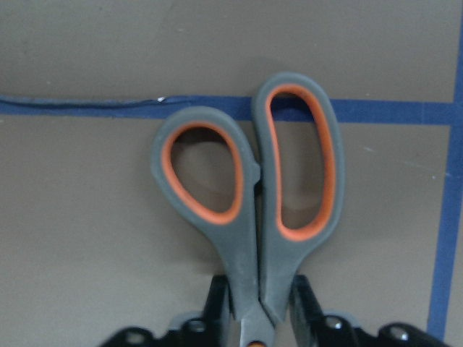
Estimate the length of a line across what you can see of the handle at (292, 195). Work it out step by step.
Real size ≈ 3.6 cm
Endpoints: (263, 197), (343, 194)
Apparent size = √((343 − 263)² + (197 − 194)²) = 80 px
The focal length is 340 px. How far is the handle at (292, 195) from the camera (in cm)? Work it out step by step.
Distance from the camera = focal length × real size / apparent size = 340 × 3.6 / 80 = 15.3 cm
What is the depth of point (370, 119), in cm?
14.6
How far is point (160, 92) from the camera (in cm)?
13.7
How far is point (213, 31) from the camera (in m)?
0.136
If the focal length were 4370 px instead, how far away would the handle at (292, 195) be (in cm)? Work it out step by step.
Distance from the camera = focal length × real size / apparent size = 4370 × 3.6 / 80 = 196.7 cm
